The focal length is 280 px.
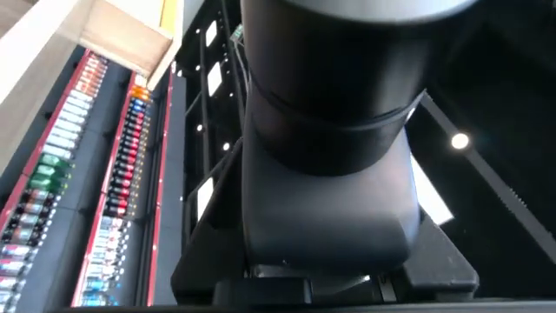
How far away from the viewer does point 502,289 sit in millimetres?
2080

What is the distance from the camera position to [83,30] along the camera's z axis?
1.879 feet

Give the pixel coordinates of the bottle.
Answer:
[132, 144]

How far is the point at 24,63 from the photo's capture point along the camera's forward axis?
0.250 m

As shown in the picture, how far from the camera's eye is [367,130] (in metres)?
0.056

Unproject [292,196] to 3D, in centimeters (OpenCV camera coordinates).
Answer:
(0.4, 0.9, 6.6)

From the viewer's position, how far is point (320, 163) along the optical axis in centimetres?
6.4

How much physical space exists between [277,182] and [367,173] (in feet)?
0.072

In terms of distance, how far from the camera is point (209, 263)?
75mm

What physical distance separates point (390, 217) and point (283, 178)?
0.026m

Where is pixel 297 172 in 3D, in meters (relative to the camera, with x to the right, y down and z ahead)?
(0.005, 0.004, 0.068)

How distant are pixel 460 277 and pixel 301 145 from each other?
52mm

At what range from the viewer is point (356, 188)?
67 millimetres

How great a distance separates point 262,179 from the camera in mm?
68

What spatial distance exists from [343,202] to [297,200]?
0.035ft
